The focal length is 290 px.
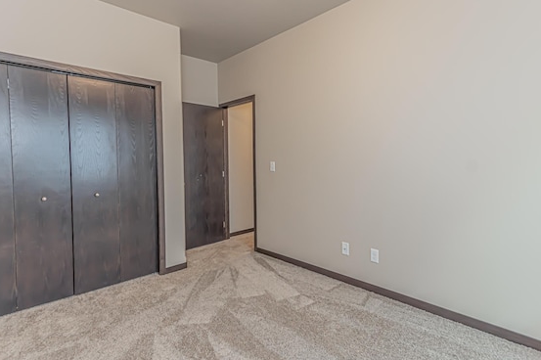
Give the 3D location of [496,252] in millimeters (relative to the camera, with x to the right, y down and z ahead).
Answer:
(1532, 492, 1981)

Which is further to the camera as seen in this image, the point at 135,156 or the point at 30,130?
the point at 135,156

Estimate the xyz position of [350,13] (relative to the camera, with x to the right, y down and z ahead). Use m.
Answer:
(0.75, -1.56, 2.69)

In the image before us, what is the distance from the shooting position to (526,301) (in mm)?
1886

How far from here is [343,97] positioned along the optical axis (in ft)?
9.19

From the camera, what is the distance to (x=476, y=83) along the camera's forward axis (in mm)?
1980

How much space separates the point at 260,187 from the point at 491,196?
8.12ft

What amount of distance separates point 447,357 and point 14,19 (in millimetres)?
3910

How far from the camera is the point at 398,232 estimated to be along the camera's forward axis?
249cm

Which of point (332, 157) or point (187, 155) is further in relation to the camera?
point (187, 155)

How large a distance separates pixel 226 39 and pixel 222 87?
0.88 metres

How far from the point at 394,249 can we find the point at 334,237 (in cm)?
64

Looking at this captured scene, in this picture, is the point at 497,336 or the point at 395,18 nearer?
the point at 497,336

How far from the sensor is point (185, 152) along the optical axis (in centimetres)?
402

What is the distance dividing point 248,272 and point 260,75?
7.74 ft

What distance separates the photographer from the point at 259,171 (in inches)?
151

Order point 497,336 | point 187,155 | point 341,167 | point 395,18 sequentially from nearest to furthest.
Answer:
point 497,336 → point 395,18 → point 341,167 → point 187,155

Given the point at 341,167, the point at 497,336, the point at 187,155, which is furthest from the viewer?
the point at 187,155

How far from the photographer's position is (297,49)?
321cm

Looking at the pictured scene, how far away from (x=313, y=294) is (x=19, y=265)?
96.6 inches

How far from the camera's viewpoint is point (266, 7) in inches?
109

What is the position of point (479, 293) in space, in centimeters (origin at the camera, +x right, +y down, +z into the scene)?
(147, 80, 207)

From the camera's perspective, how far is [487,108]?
1950mm
